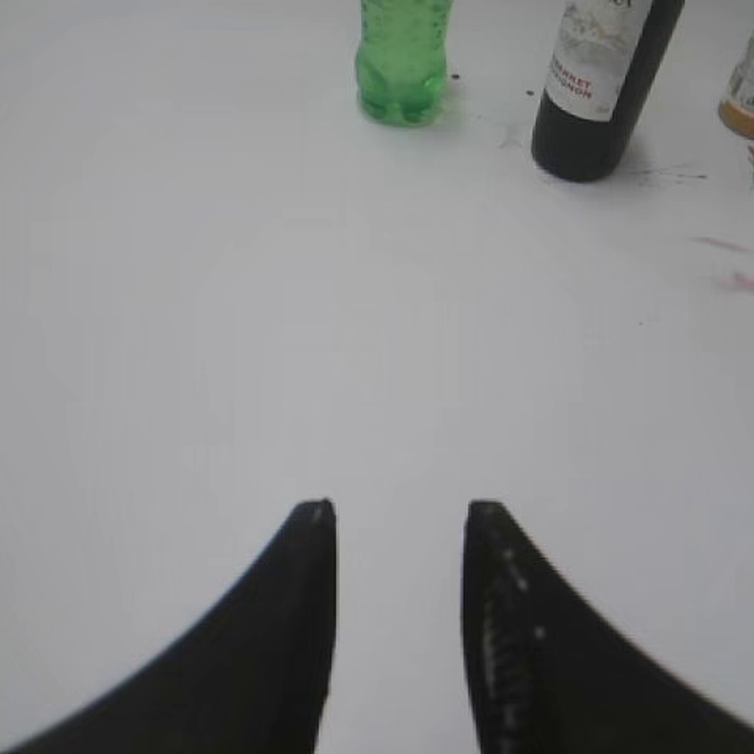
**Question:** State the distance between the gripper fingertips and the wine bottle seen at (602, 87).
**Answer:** 377 millimetres

